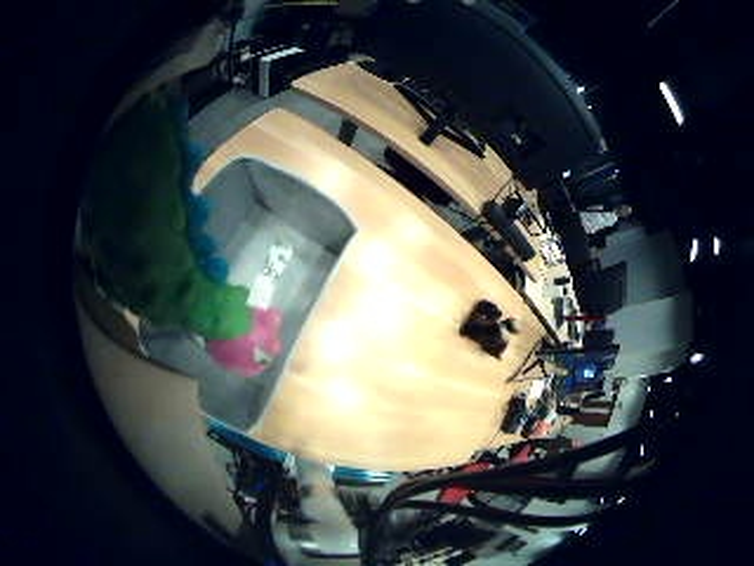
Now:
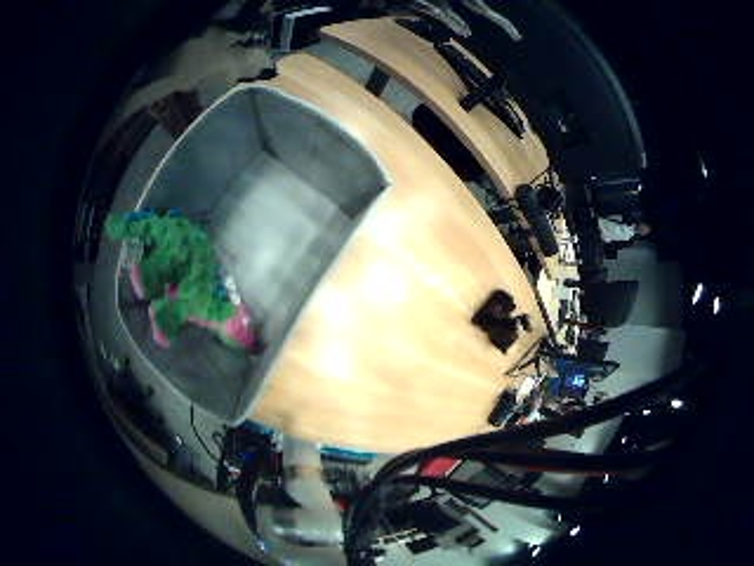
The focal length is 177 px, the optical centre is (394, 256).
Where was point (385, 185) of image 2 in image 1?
[356, 230]
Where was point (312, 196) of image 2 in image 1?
[301, 240]
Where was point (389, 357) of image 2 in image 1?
[386, 376]
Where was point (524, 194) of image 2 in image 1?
[490, 209]
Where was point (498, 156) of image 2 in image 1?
[461, 180]
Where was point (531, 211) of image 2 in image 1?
[500, 223]
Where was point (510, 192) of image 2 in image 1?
[477, 210]
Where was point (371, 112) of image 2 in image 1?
[343, 162]
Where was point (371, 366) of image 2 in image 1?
[370, 387]
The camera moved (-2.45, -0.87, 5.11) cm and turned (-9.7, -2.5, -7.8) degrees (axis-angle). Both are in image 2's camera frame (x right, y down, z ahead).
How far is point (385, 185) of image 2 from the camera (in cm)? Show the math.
Match in image 1: (356, 230)
Lens distortion: small
Corrected for the turn = (356, 230) rotated by (9.7, 2.5, 7.8) degrees = (369, 194)
Parallax in x = 369 - 385 = -16 px
Pixels from centre = 369 - 394 = -25 px
Depth = (focal length * move right - pixels from centre * move ahead) / parallax = (177 * (-2.45) - (-25) * 5.11) / (-16) = (-433.65 - (-127.75)) / (-16) = -305.9 / (-16) = 19.1 cm
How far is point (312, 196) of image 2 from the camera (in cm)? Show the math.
Match in image 1: (301, 240)
Lens distortion: too large to triangulate
Estimated depth ~ 28.2 cm
